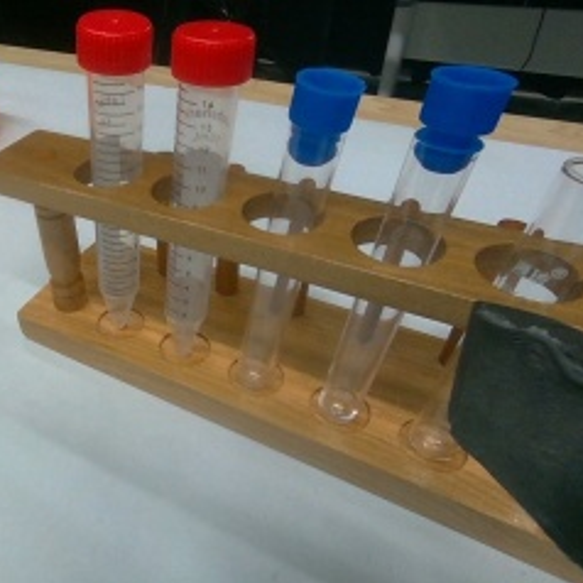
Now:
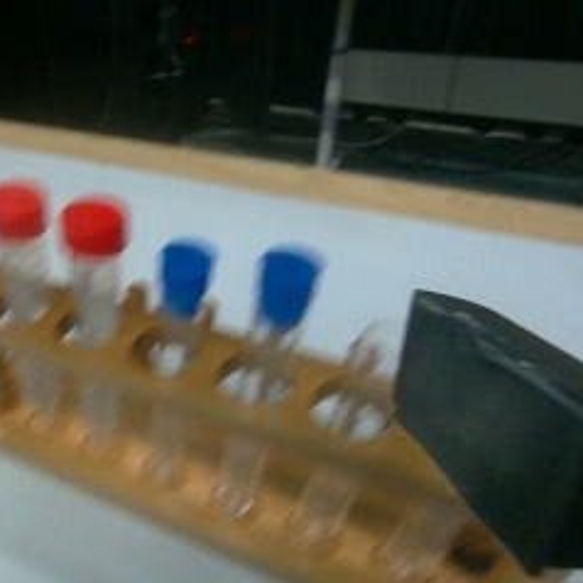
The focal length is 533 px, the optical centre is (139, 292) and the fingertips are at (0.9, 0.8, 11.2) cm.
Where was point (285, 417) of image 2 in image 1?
[446, 276]
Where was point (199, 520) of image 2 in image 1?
[299, 423]
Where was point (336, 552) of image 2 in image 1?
[462, 465]
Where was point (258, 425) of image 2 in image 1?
[412, 281]
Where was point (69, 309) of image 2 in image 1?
[165, 173]
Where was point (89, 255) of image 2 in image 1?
[203, 89]
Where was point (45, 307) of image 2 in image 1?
[136, 171]
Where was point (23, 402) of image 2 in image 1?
[95, 297]
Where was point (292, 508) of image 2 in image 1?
[407, 417]
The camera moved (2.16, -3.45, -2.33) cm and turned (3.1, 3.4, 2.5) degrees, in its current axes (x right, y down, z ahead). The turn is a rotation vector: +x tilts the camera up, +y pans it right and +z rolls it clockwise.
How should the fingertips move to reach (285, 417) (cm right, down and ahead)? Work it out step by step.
In image 1: (446, 276)
Lens distortion: small
Corrected for the turn = (446, 276) rotated by (-3.1, -3.4, -2.5) degrees = (405, 293)
Parallax in y = 293 - 417 = -124 px
Pixels from centre = 293 - 292 = 1 px
Depth = (focal length * move down - pixels from centre * move ahead) / parallax = (533 * (-3.45) - 1 * (-2.33)) / (-124) = (-1838.85 - (-2.33)) / (-124) = -1836.52 / (-124) = 14.8 cm
Right of the camera = (x - centre x) * depth / focal length = (285 - 139) * 14.8 / 533 = 4.1 cm
Down from the camera = (y - centre y) * depth / focal length = (417 - 292) * 14.8 / 533 = 3.5 cm
Offset = (right, down, depth) - fingertips = (4.1, 3.5, 14.8) - (0.9, 0.8, 11.2) = (3.2, 2.7, 3.6) cm
Would closing now pinch that exact spot? no
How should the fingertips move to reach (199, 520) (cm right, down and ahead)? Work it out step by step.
In image 1: (299, 423)
Lens distortion: small
Corrected for the turn = (299, 423) rotated by (-3.1, -3.4, -2.5) degrees = (273, 445)
Parallax in y = 445 - 520 = -75 px
Pixels from centre = 445 - 292 = 153 px
Depth = (focal length * move down - pixels from centre * move ahead) / parallax = (533 * (-3.45) - 153 * (-2.33)) / (-75) = (-1838.85 - (-356.49)) / (-75) = -1482.36 / (-75) = 19.8 cm
Right of the camera = (x - centre x) * depth / focal length = (199 - 139) * 19.8 / 533 = 2.2 cm
Down from the camera = (y - centre y) * depth / focal length = (520 - 292) * 19.8 / 533 = 8.5 cm
Offset = (right, down, depth) - fingertips = (2.2, 8.5, 19.8) - (0.9, 0.8, 11.2) = (1.3, 7.7, 8.6) cm
Would closing now pinch that exact spot? no
